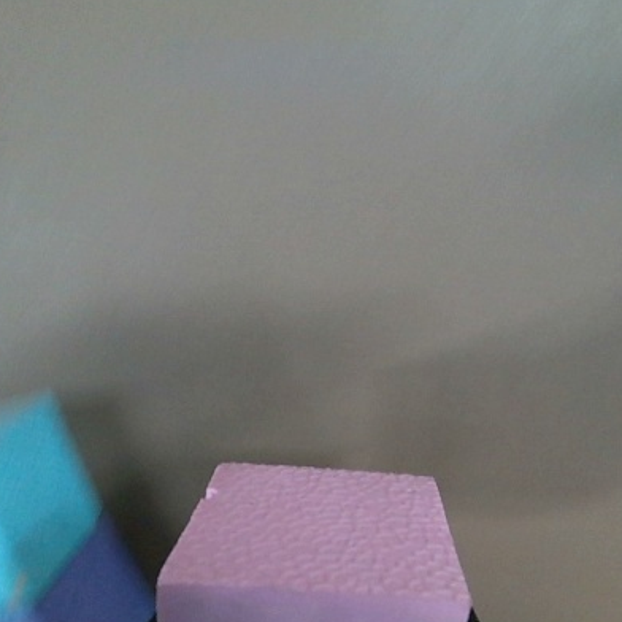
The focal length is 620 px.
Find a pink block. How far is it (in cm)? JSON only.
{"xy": [313, 597], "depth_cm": 10.7}
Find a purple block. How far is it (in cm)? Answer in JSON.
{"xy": [100, 597], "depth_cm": 24.2}
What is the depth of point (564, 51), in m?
0.208
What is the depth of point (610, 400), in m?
0.246
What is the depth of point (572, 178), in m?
0.220
